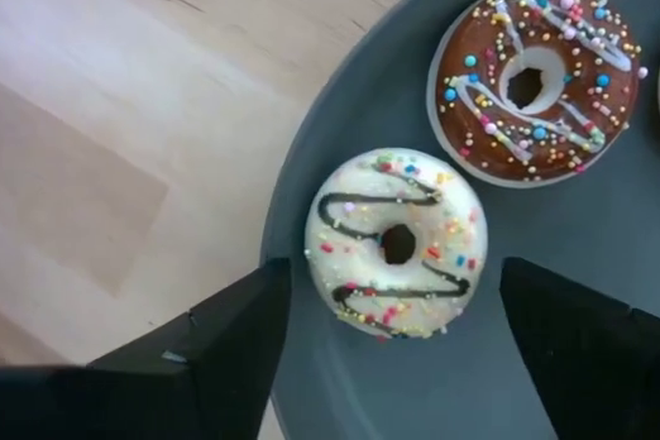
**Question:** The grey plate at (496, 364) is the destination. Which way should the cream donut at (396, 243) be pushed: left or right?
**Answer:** right

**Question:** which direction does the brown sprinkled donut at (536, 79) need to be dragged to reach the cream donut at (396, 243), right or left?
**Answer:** left

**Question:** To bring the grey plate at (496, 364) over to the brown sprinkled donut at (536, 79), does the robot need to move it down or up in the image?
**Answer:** up

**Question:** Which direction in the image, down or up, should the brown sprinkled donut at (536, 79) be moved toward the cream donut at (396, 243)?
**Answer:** down

